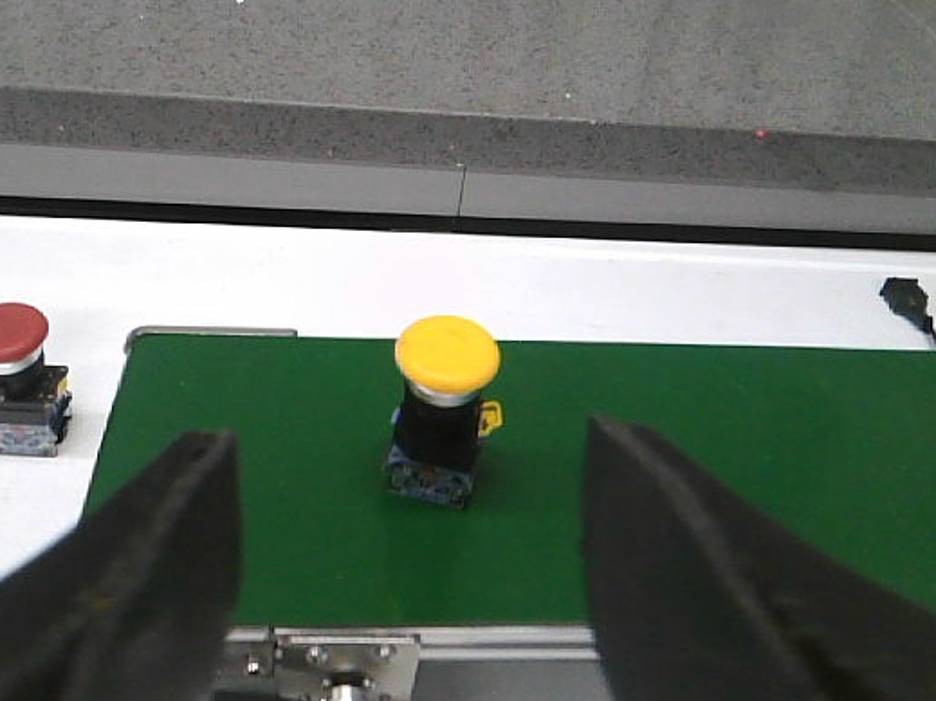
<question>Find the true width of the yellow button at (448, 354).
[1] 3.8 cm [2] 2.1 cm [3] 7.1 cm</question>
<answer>1</answer>
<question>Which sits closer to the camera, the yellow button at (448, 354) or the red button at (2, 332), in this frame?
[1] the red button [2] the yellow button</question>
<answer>2</answer>
